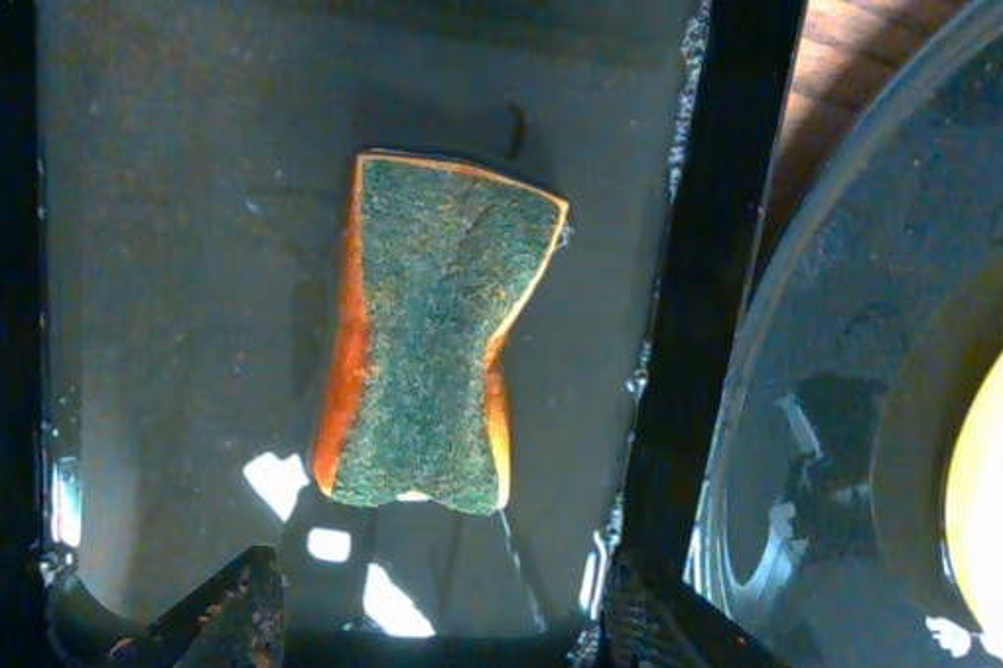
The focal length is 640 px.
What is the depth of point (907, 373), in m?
0.210
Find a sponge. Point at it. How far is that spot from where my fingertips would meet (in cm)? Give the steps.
Where the fingertips would meet: at (439, 582), depth ≈ 9.5 cm
Sponge: at (452, 229), depth ≈ 15.7 cm
Ahead = object depth - fingertip depth = 15.7 - 9.5 = 6.2 cm
Right of the fingertips ≈ 0.2 cm
Down from the fingertips ≈ -6.5 cm
Total distance = √(ahead² + right² + down²) = √(6.2² + 0.2² + (-6.5)²) = 9.0 cm
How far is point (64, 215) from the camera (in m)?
0.172
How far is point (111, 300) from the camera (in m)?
0.178
